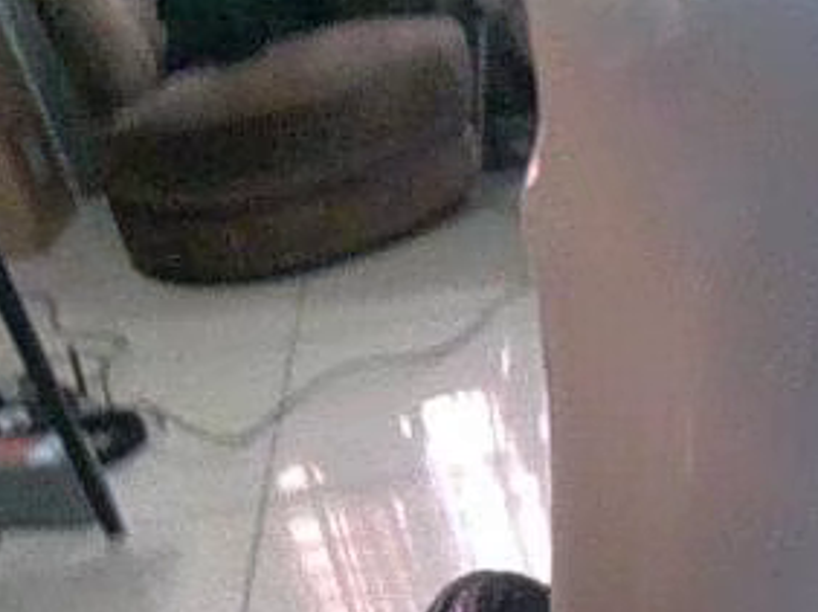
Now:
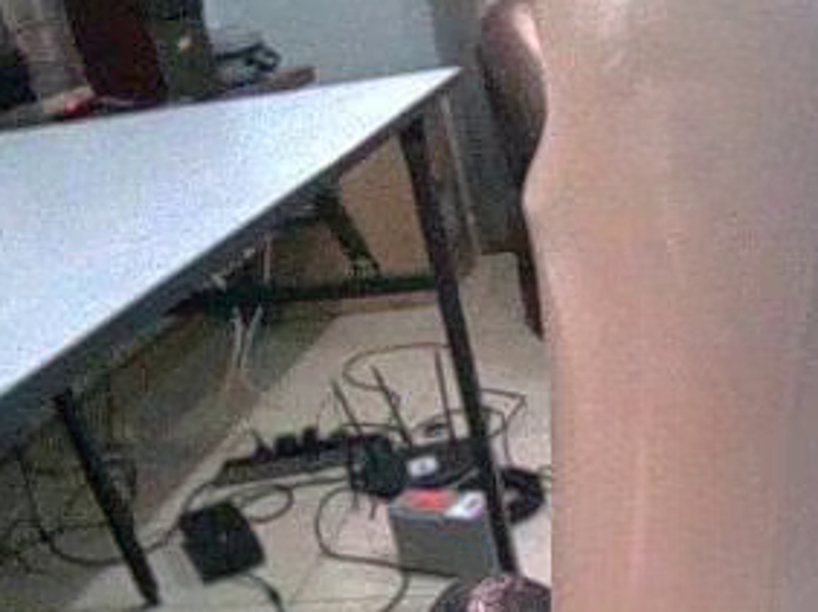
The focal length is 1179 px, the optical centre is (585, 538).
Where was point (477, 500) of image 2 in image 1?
[55, 442]
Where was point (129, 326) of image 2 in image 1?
out of view
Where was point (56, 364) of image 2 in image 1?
out of view
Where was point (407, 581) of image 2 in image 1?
out of view
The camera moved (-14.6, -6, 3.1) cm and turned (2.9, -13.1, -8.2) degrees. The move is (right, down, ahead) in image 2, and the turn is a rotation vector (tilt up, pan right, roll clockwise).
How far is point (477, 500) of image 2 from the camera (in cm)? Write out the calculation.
Same point in image 1: (55, 442)
Lens distortion: small
Corrected for the turn = (55, 442) rotated by (-2.9, 13.1, 8.2) degrees = (367, 456)
Parallax in x = 367 − 477 = -110 px
Pixels from centre = 367 − 585 = -218 px
Depth = (focal length × move right − pixels from centre × move ahead) ÷ parallax = (1179 × (-14.6) − (-218) × 3.1) ÷ (-110) = (-17213.4 − (-675.8)) ÷ (-110) = -16537.6 ÷ (-110) = 150.3 cm
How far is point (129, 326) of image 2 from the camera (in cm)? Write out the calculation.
Same point in image 1: out of view, so can't triangulate
Depth by eye ≈ 69.1 cm
